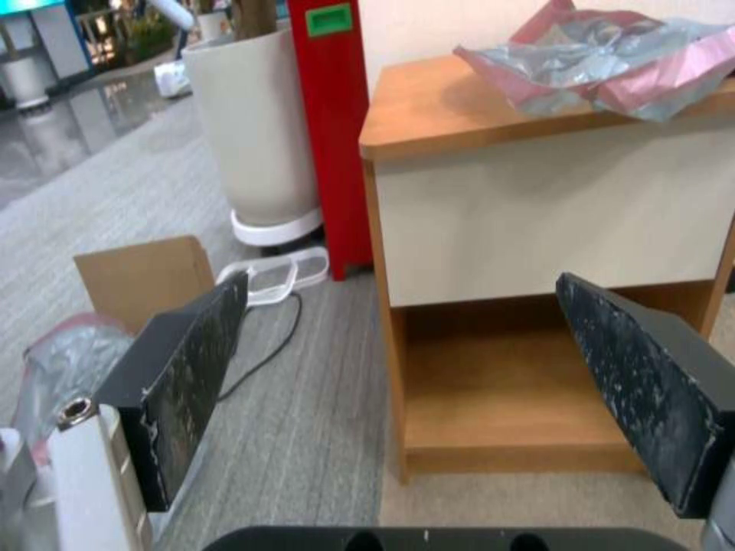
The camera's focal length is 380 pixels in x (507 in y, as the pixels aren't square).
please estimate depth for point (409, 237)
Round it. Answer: About 42 cm
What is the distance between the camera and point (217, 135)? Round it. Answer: About 100 cm
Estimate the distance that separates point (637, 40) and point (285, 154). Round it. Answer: About 83 cm
